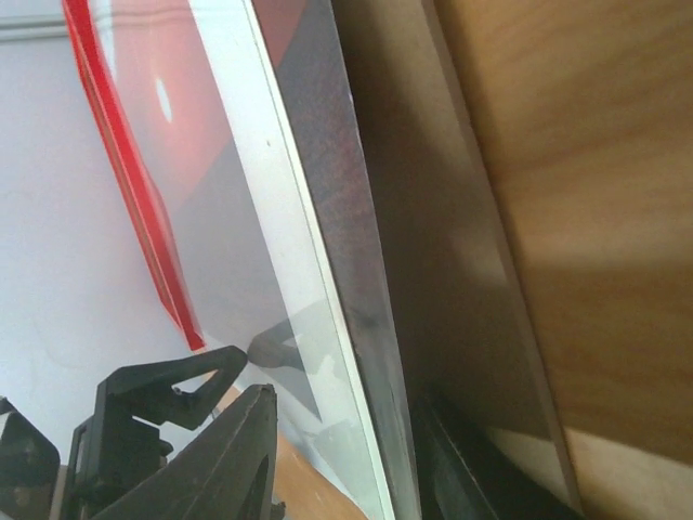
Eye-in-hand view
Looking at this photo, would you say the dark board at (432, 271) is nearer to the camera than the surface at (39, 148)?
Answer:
yes
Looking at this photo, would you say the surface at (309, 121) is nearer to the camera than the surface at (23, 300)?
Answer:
yes
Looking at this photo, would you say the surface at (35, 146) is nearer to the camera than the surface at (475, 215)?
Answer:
no
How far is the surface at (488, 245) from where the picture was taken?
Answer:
about 2.6 in
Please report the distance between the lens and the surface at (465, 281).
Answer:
about 2.9 in
